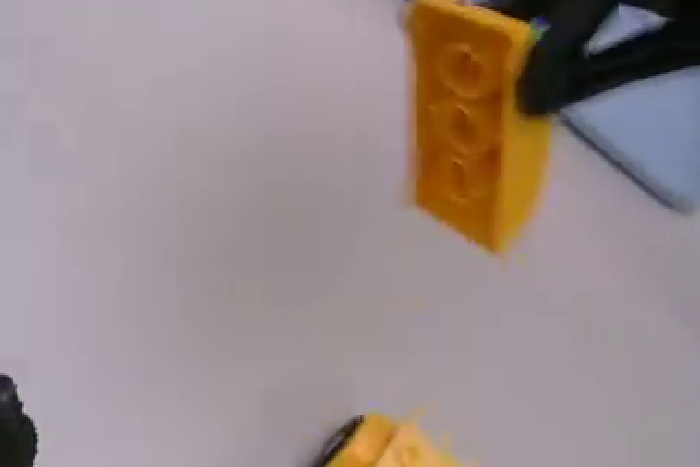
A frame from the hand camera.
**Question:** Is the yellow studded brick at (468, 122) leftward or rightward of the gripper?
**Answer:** Right, I think.

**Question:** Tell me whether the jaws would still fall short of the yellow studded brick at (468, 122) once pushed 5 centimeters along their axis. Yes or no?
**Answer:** yes

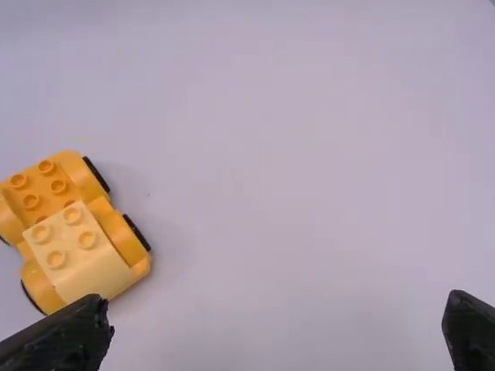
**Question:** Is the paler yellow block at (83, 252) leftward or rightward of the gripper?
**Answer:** Left, I think.

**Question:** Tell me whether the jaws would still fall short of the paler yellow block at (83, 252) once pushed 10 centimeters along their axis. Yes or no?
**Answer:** no

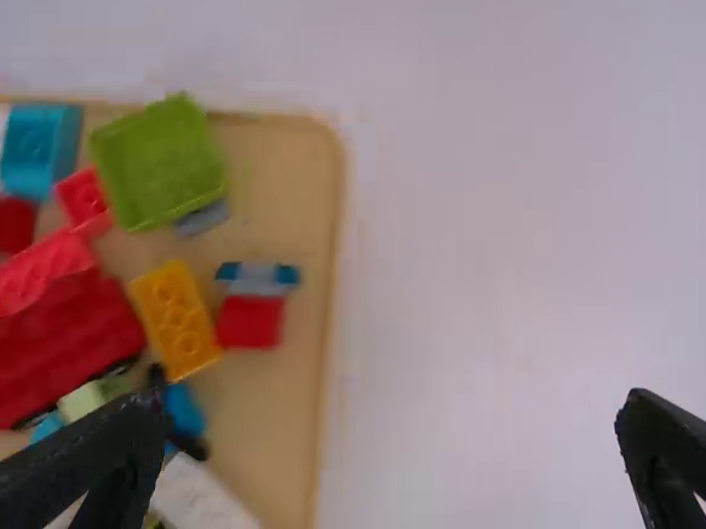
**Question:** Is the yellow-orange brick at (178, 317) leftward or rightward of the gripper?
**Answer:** Left, I think.

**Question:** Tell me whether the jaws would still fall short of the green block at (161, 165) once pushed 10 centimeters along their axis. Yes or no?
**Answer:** yes

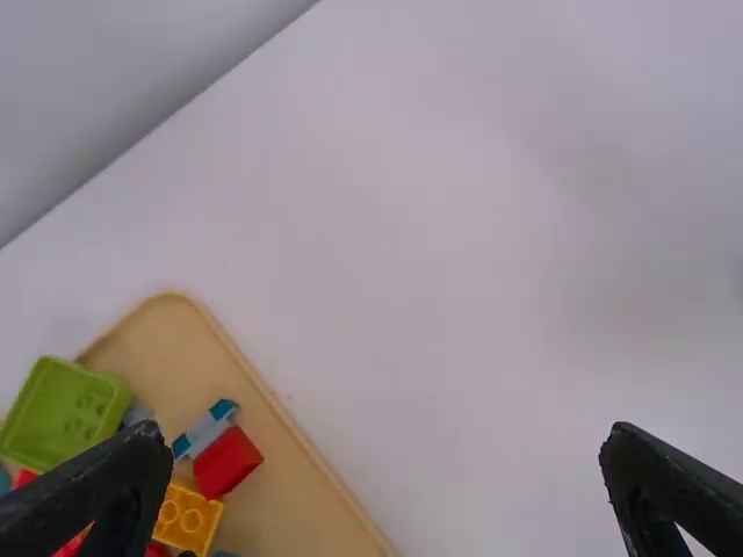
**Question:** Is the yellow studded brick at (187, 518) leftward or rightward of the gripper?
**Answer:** Left, I think.

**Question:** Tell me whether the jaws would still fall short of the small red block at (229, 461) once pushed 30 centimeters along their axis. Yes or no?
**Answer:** no

